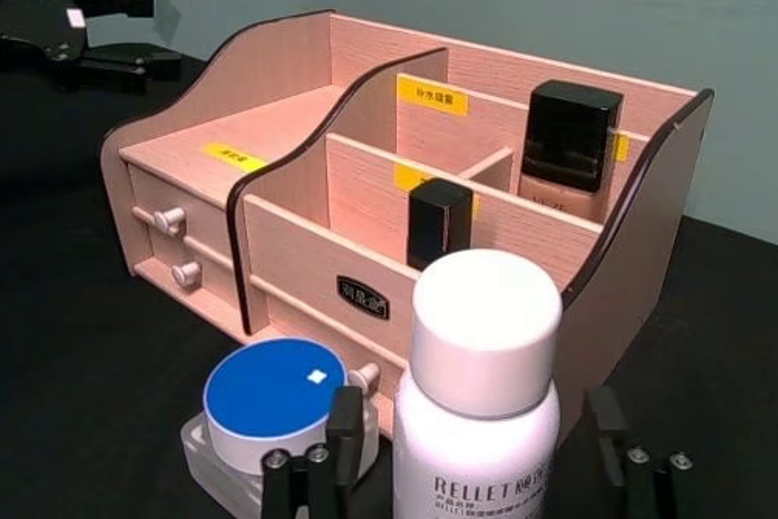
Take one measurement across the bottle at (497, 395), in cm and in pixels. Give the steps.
True span ≈ 3.7 cm
Opposite edges: (397, 393), (558, 397)
Span in the image = √((558 - 397)² + (397 - 393)²) = 161 px
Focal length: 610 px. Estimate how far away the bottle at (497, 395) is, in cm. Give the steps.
Depth = focal length × true span / span in the image = 610 × 3.7 / 161 = 14.0 cm
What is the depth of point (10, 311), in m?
0.34
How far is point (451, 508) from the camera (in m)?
0.14
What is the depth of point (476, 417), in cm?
13.0
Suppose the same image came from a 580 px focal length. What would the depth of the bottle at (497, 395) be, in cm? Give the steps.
Depth = focal length × true span / span in the image = 580 × 3.7 / 161 = 13.3 cm
